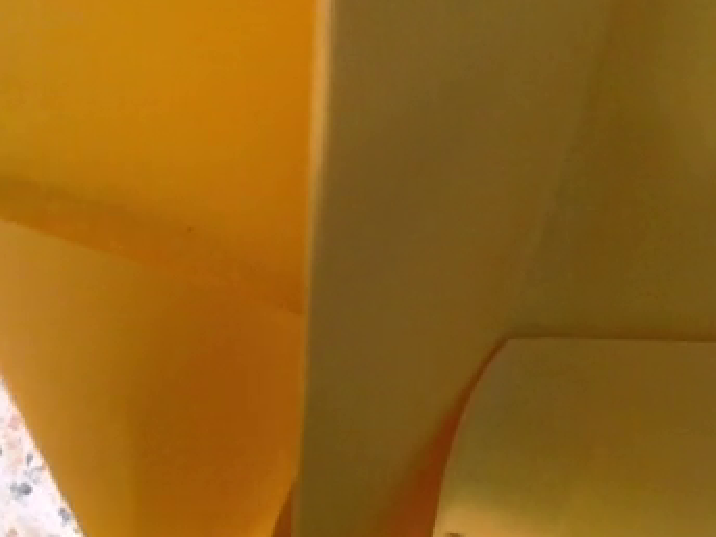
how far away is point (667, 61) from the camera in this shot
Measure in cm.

Depth: 8.8 cm.

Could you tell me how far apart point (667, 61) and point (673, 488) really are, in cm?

Roughly 5.0 cm in a straight line.

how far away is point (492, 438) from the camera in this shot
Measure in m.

Approximately 0.098 m.

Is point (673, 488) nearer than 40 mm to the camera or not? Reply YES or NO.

NO

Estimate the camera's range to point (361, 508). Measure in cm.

Point (361, 508) sits about 8.2 cm away.

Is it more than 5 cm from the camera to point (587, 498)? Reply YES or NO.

YES

